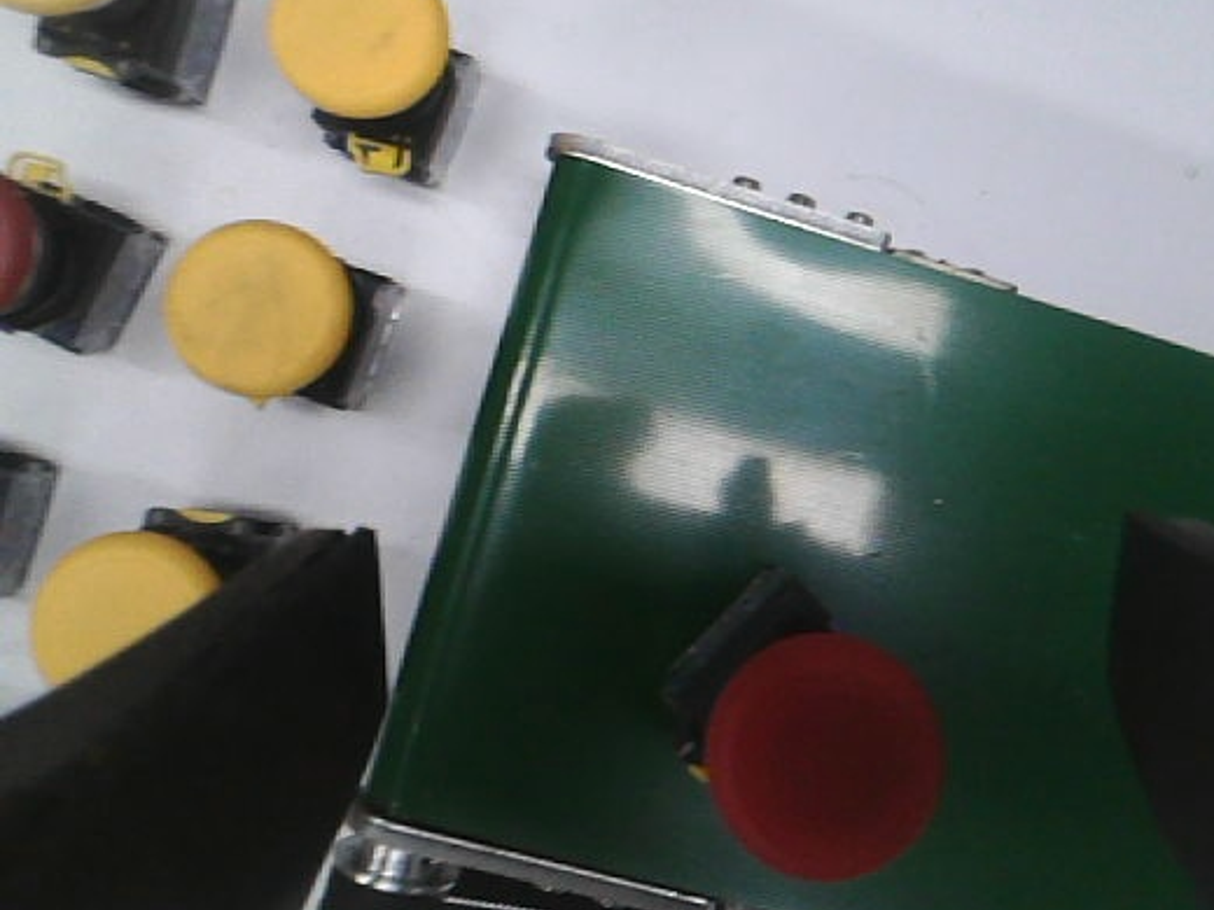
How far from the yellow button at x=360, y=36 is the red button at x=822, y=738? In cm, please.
Best guess: 17.4 cm.
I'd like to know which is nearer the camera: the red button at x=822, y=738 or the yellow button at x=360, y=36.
The red button, it seems.
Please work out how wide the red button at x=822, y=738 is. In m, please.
Just about 0.037 m.
